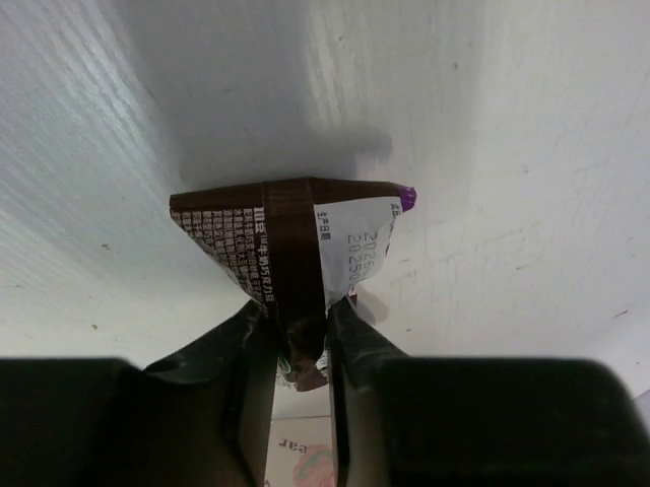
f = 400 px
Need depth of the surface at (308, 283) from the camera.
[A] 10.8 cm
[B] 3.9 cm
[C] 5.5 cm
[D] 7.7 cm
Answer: [A]
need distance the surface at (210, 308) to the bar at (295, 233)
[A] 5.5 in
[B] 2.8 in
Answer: [B]
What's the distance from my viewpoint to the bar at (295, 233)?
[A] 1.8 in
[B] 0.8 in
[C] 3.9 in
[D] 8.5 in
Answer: [C]
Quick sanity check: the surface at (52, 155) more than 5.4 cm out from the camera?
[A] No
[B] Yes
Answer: [B]
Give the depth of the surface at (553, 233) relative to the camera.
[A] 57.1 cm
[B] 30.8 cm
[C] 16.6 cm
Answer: [C]
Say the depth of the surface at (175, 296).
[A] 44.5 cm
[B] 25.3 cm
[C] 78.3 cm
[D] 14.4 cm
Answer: [D]
